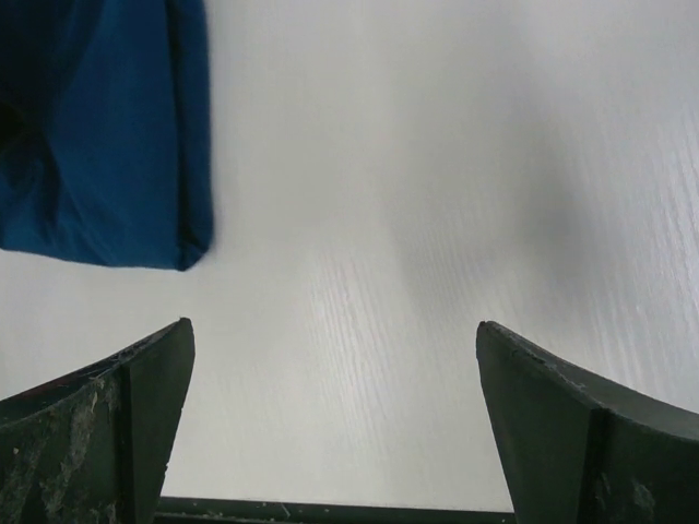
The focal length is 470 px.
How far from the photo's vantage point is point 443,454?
0.246 m

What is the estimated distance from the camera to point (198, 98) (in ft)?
0.939

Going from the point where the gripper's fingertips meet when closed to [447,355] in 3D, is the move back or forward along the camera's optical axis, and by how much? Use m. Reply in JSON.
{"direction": "forward", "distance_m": 0.089}

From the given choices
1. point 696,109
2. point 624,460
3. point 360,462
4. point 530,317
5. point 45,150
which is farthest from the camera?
point 45,150

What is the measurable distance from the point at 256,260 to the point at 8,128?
20.3 centimetres

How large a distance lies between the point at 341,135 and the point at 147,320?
20.3 cm

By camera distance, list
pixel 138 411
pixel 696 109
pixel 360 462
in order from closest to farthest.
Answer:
pixel 138 411, pixel 696 109, pixel 360 462

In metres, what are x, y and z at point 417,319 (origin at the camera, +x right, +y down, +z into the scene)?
(0.035, 0.029, 0.243)

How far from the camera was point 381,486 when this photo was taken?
26.7 centimetres

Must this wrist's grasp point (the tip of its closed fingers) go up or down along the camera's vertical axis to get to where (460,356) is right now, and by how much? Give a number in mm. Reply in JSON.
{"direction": "down", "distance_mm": 25}

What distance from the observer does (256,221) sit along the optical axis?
11.19 inches

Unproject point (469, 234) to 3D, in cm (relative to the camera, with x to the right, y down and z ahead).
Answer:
(5.7, -1.3, 22.4)

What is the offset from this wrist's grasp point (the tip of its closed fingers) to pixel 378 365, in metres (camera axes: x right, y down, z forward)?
(0.021, 0.035, 0.108)

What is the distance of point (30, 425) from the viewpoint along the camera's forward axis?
0.072 m

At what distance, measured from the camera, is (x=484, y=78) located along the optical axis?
0.697 feet

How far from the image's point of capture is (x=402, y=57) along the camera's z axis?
0.752 feet

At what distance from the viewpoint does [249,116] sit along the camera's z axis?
277mm

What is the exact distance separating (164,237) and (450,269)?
184 millimetres

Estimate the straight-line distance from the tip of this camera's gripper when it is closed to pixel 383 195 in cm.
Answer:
11.1

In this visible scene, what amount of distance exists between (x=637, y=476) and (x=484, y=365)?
72 millimetres

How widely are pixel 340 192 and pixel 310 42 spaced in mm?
82

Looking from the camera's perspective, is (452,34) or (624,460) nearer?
(624,460)

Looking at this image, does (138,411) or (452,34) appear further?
(452,34)

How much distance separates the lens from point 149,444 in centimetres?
11.2

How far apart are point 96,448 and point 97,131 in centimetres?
28.1

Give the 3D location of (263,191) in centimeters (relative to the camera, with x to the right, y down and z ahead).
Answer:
(-5.1, -4.2, 27.9)

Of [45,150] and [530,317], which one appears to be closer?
[530,317]
